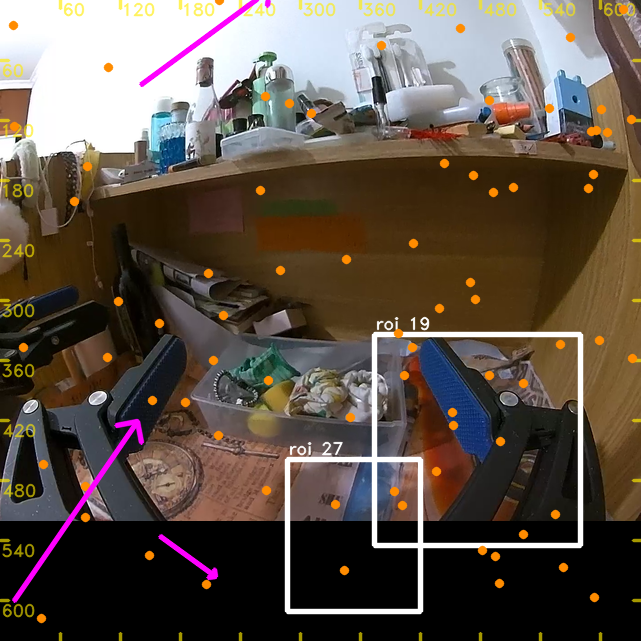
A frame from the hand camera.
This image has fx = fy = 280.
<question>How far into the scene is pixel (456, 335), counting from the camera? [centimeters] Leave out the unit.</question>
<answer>44.4</answer>
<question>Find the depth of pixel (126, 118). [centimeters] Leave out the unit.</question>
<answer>60.1</answer>
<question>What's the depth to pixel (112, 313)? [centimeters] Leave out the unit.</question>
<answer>43.8</answer>
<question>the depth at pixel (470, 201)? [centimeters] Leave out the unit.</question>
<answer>38.7</answer>
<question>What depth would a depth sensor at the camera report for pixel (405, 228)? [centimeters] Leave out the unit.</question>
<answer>43.6</answer>
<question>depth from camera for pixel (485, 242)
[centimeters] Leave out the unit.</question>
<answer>39.3</answer>
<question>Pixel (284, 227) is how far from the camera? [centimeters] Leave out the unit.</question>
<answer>50.8</answer>
